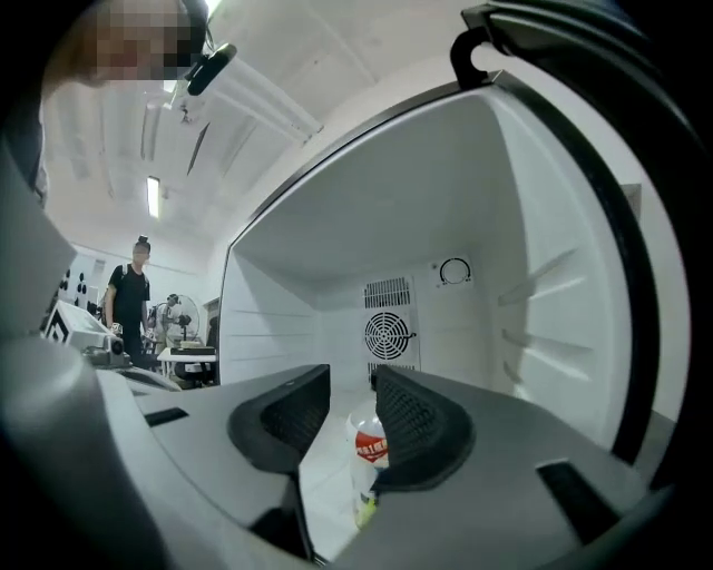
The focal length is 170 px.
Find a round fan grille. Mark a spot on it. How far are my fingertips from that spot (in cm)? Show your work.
Where the fingertips would meet: at (345, 361), depth ~ 10.7 cm
Round fan grille: at (387, 335), depth ~ 28.4 cm
Forward = object depth - fingertip depth = 28.4 - 10.7 = 17.7 cm
Right of the fingertips ~ 6.1 cm
Down from the fingertips ~ 4.1 cm
Distance = sqrt(forward**2 + right**2 + down**2) = sqrt(17.7**2 + 6.1**2 + 4.1**2) = 19.2 cm
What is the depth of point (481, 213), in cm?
14.7
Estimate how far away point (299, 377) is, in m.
0.081
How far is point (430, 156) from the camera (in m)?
0.105
